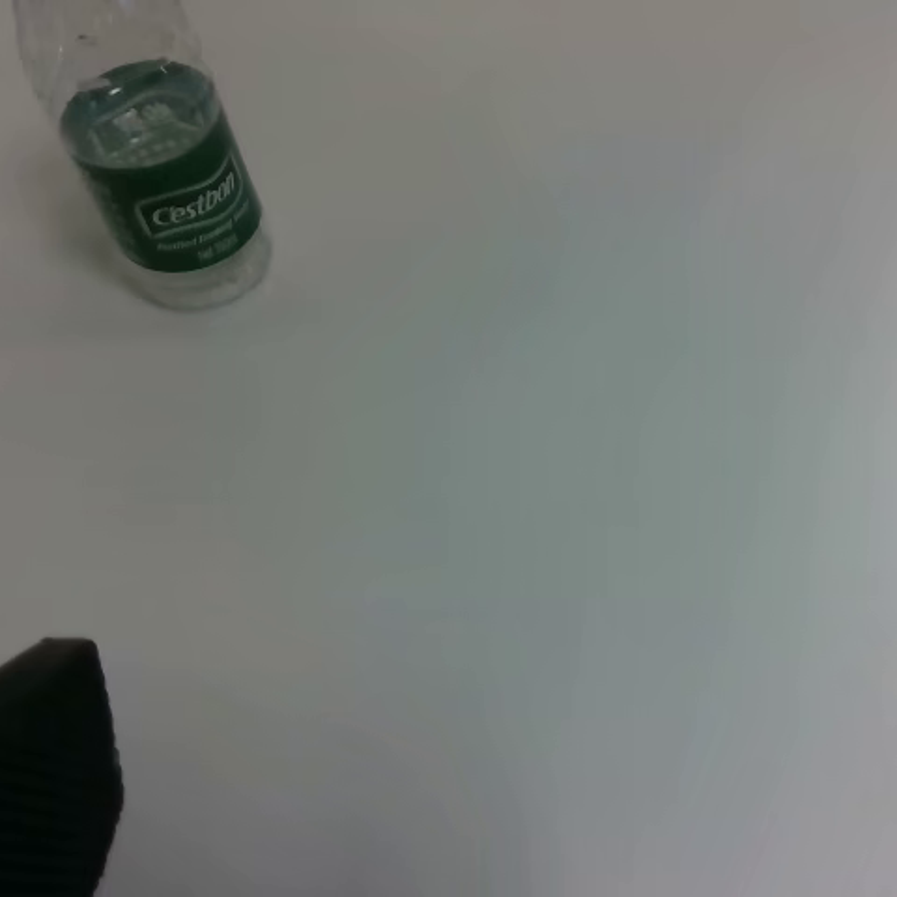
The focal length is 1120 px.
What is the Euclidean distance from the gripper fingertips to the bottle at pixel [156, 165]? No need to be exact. 12 inches
